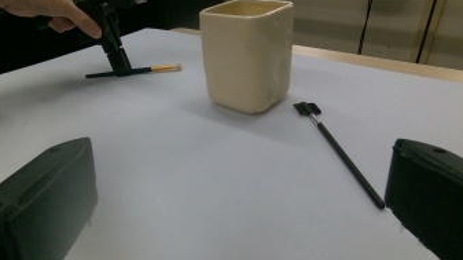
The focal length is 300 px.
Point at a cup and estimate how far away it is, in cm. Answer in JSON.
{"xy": [246, 51], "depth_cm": 29.9}
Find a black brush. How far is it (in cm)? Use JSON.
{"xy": [341, 152], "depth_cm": 26.9}
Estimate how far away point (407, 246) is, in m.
0.19
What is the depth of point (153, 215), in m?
0.23
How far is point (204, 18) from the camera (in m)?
0.31
